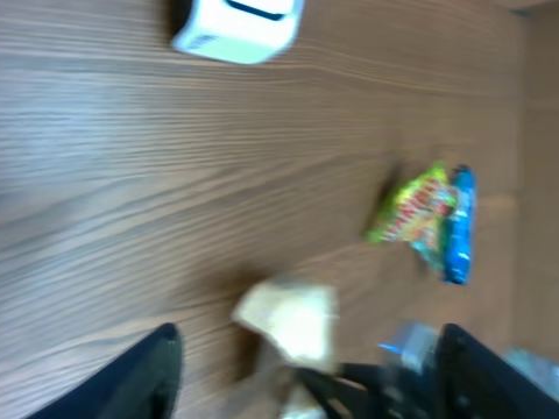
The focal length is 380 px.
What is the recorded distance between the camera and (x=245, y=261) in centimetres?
39.4

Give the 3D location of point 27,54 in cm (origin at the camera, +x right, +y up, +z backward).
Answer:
(-17.2, 10.6, -26.8)

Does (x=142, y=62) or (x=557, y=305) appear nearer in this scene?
(x=142, y=62)

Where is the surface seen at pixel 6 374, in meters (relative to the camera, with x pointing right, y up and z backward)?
(-0.193, -0.117, -0.278)

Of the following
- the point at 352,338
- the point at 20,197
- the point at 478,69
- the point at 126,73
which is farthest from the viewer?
the point at 478,69

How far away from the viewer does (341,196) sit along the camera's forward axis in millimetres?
476

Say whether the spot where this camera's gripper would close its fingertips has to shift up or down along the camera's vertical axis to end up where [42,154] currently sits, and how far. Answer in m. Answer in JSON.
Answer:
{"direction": "up", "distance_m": 0.073}

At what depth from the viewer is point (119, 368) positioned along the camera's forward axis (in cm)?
7.2

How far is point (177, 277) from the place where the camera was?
350 millimetres

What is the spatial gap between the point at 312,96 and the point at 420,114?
227 millimetres

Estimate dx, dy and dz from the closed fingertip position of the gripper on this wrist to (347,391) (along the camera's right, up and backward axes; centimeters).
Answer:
(5.0, -11.3, -20.5)

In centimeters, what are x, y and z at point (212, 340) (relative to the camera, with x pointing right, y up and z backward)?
(-6.6, -13.0, -38.0)

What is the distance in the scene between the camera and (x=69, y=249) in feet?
0.965

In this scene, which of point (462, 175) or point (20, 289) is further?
point (462, 175)

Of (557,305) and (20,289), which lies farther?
(557,305)

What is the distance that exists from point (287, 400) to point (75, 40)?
34.3cm

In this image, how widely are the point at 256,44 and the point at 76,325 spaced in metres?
0.269

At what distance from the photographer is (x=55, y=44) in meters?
0.277

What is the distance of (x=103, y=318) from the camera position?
0.314 metres

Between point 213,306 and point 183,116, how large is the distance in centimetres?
18.2

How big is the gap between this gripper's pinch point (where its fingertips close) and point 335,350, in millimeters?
435

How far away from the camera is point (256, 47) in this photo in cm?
32.6

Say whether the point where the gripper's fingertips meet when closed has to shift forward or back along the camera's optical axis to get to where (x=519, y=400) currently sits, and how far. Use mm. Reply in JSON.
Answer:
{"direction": "back", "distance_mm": 39}

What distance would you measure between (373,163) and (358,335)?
0.241 metres

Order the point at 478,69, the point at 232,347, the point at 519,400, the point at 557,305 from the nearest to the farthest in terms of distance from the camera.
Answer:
the point at 519,400 < the point at 232,347 < the point at 478,69 < the point at 557,305

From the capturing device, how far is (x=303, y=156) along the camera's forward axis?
0.429m

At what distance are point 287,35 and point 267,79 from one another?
0.228 ft
